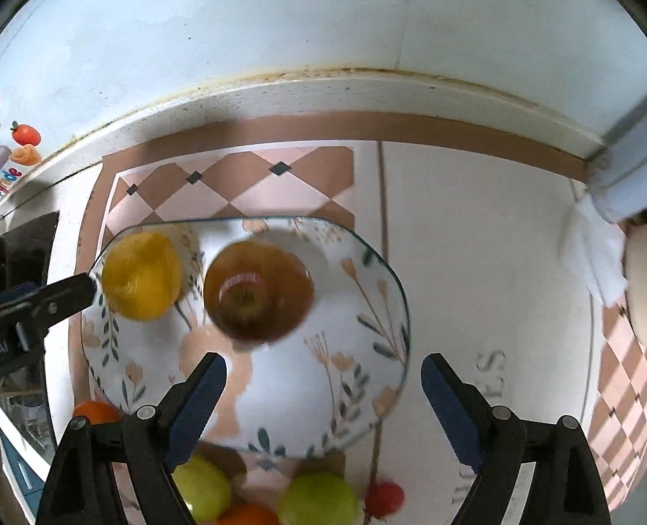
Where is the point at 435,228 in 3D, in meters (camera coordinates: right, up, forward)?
(0.086, 0.027, 0.196)

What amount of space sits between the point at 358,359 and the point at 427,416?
0.072 m

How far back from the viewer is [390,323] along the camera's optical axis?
0.162 metres

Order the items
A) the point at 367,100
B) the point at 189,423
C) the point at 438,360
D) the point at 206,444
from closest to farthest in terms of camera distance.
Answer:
the point at 189,423
the point at 438,360
the point at 206,444
the point at 367,100

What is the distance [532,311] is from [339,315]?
0.164 m

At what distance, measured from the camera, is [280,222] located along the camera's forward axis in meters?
0.177

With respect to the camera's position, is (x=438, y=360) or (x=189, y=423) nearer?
(x=189, y=423)

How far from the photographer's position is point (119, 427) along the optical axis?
0.053m

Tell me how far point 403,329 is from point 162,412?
0.439 ft

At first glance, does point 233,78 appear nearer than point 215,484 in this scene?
No

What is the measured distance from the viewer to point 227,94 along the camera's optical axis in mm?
197

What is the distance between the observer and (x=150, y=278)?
14.3 centimetres

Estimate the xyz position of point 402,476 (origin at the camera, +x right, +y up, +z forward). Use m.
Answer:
(0.062, -0.163, 0.155)

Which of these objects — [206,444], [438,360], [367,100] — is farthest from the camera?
[367,100]

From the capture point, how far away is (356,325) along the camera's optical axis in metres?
0.176

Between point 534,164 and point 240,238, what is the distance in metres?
0.287

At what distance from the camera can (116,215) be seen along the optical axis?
8.88 inches

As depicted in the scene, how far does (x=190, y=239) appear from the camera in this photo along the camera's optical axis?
7.44 inches

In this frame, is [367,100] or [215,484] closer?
[215,484]

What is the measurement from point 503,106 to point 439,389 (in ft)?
0.812

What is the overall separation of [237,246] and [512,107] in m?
0.264

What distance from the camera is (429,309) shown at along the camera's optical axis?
18.3cm

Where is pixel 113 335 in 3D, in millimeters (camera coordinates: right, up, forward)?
(-192, -63, 187)
